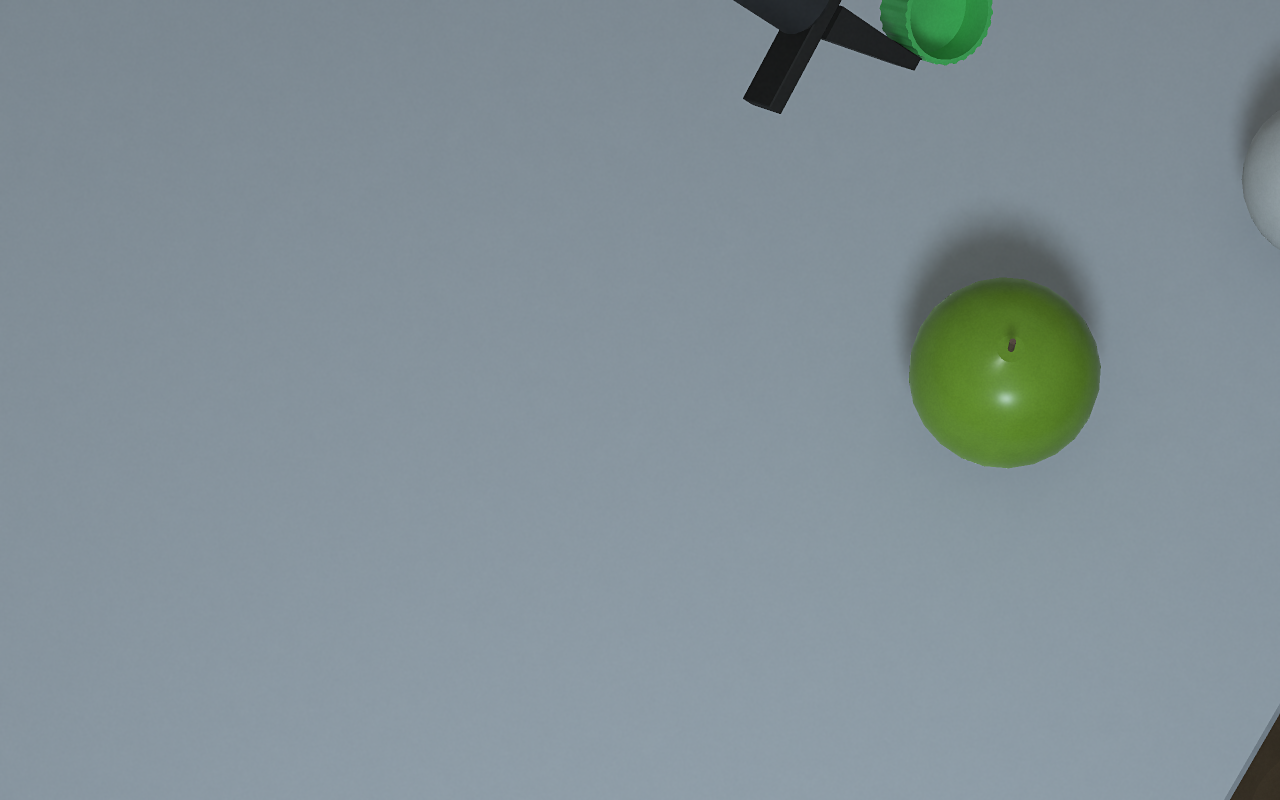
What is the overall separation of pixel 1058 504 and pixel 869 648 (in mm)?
95

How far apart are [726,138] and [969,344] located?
155mm

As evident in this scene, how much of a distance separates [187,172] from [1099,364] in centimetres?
37.5

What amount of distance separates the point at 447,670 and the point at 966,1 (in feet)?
1.081

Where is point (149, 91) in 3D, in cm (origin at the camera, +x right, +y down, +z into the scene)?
(-19.9, -12.5, 178.9)

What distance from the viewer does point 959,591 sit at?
1.732 metres

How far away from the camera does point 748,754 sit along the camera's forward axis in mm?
1716

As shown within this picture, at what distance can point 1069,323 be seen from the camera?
169.9cm

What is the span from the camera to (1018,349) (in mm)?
1687

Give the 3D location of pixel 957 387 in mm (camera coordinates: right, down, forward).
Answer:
(121, -5, 1690)

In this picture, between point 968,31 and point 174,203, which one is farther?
point 174,203

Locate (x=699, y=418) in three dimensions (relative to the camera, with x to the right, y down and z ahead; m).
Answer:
(0.024, 0.007, 1.751)

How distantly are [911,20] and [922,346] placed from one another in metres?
0.133

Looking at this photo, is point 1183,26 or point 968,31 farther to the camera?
point 1183,26

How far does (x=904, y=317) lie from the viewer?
176.2 centimetres

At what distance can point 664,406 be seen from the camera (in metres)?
1.753

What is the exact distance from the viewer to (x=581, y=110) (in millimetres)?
1786

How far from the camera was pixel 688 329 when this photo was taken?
176.1 cm

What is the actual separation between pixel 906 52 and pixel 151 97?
0.333 meters

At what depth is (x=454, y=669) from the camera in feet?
5.661
